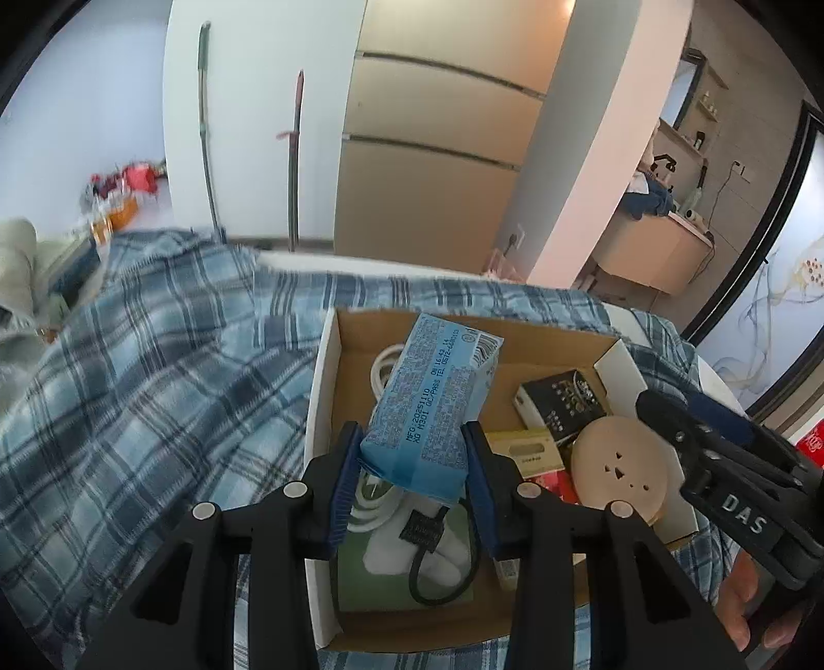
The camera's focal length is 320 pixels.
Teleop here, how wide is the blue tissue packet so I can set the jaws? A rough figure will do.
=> 35 millimetres
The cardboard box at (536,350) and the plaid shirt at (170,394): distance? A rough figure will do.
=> 259 millimetres
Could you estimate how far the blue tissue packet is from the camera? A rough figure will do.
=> 125 millimetres
